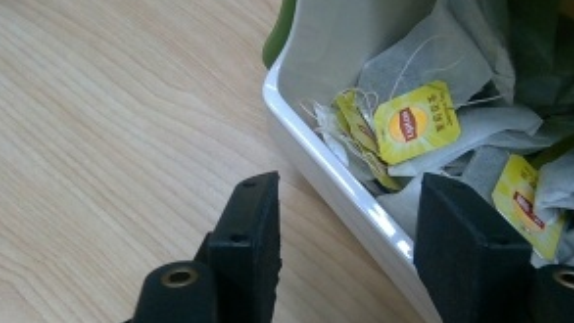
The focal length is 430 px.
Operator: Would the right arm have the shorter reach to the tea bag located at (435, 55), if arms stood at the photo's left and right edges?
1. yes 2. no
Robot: 1.
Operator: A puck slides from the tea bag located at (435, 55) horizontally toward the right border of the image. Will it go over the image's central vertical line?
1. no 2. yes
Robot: 1.
